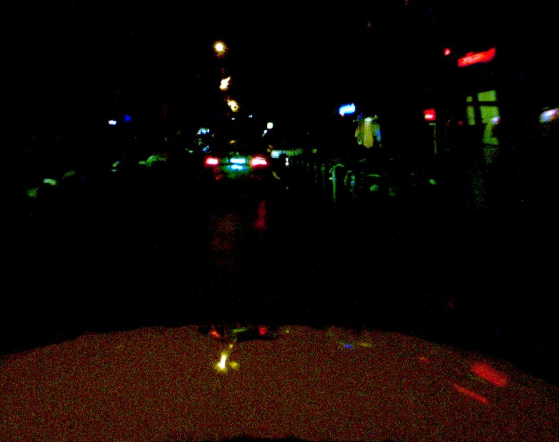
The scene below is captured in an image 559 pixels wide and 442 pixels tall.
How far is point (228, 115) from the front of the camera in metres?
16.1

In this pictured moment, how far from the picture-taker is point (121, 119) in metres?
38.1

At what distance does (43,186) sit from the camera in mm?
13590

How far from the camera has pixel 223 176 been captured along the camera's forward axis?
16324 mm

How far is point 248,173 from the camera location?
16351 mm

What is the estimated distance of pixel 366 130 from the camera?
138ft
